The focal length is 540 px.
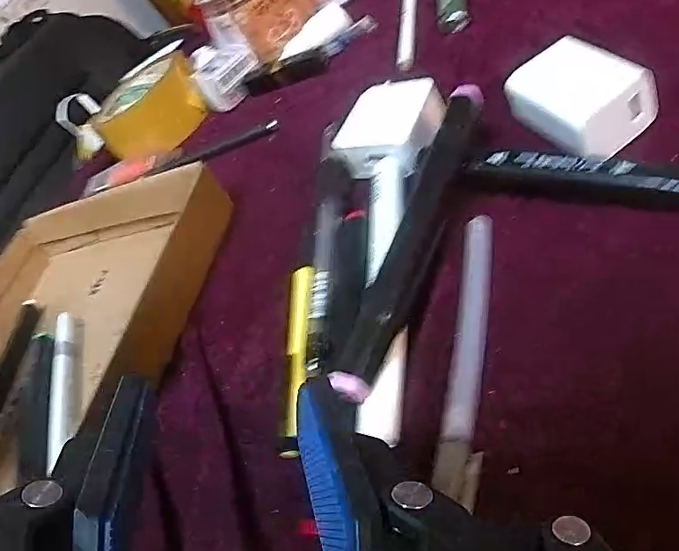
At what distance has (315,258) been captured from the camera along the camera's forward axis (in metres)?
0.241

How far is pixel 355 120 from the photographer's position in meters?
0.283

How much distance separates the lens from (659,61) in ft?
0.759

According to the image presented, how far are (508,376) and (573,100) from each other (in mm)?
121

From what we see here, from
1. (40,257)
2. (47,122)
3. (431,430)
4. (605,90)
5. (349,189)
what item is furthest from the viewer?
(47,122)

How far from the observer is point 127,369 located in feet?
0.753

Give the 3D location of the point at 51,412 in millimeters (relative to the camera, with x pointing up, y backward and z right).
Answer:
(-75, -249, -148)

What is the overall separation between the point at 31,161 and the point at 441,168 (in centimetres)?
126.0

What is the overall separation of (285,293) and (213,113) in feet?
0.812

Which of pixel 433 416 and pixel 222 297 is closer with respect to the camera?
pixel 433 416

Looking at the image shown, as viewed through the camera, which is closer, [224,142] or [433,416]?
[433,416]

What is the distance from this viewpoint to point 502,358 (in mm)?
186

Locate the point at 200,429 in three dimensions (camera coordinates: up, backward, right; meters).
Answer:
(-0.068, -0.225, -0.059)

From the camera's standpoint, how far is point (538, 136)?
243mm

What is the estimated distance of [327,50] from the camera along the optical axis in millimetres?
392

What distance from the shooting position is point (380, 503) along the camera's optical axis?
3.20 inches

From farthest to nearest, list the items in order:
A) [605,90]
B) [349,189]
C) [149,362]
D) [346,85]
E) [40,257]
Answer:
[40,257] > [346,85] > [349,189] > [149,362] > [605,90]

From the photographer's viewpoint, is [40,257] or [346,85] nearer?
[346,85]

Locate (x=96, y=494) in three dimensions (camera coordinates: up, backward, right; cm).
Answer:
(-3.6, -7.5, -3.7)

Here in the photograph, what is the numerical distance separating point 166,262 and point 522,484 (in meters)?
0.194

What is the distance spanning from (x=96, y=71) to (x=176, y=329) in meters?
1.359

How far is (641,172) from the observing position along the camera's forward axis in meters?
0.186

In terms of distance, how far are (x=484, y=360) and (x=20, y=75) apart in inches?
57.41
